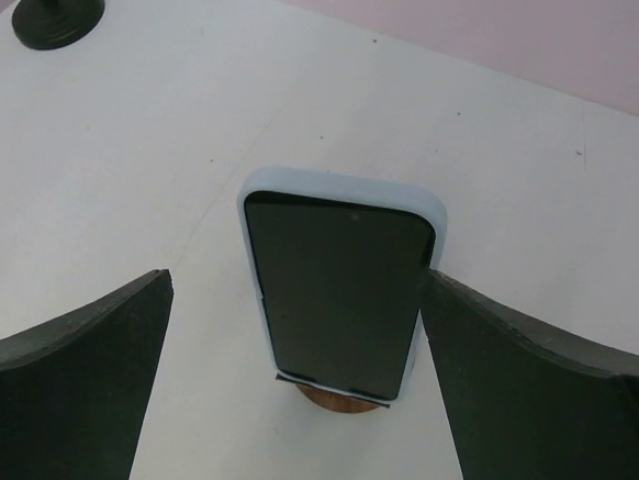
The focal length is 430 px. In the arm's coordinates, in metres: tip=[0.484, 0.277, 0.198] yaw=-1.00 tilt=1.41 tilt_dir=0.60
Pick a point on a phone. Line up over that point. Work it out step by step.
Phone: at (344, 247)
Going straight down, the gripper lands at: (314, 338)
Offset right in the picture ≈ 0.018 m
Offset up in the picture ≈ 0.017 m
Picture right, in the arm's axes = (cos(yaw), sin(yaw)) = (cos(-1.00), sin(-1.00)) = (0.540, -0.841)
Picture up, in the arm's axes = (-sin(yaw), cos(yaw)) = (0.841, 0.540)
Move = offset right * picture right + offset up * picture up = 0.018 * (0.540, -0.841) + 0.017 * (0.841, 0.540) = (0.024, -0.006) m
New position = tip + move = (0.484, 0.277) + (0.024, -0.006) = (0.508, 0.271) m
Distance to move = sqrt(0.024^2 + (-0.006)^2) = 0.025 m
Lined up to begin with (within 0.02 m)? 0.025 >= 0.02, so no
